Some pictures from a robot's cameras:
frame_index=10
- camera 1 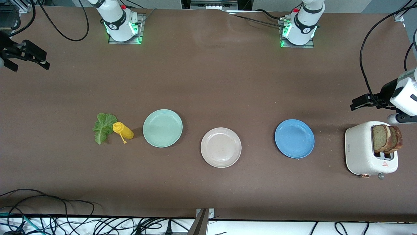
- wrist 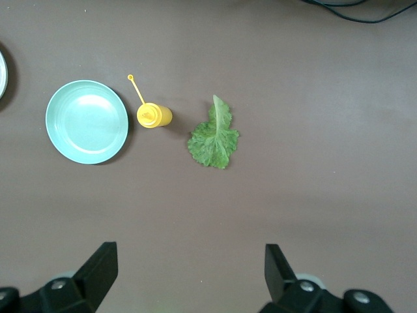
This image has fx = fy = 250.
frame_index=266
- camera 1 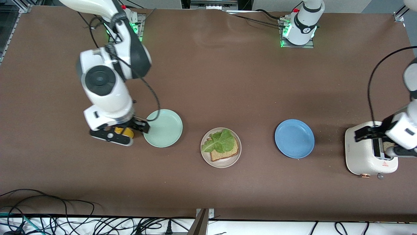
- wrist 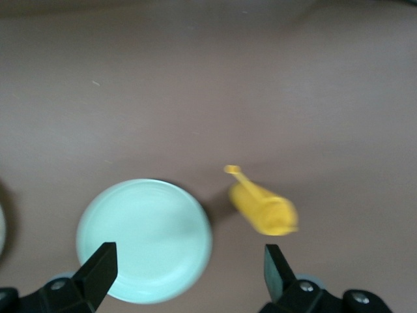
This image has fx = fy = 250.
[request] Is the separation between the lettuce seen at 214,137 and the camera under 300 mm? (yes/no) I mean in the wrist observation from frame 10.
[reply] No
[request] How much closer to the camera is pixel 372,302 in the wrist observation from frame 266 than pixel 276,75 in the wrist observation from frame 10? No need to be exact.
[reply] 510 mm
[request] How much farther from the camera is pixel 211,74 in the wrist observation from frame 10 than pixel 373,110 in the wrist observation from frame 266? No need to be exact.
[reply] 137 mm
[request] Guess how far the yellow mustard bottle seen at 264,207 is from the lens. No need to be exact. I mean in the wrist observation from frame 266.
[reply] Approx. 293 mm
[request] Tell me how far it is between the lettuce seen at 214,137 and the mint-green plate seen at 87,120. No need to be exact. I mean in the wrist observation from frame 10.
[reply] Approx. 313 mm
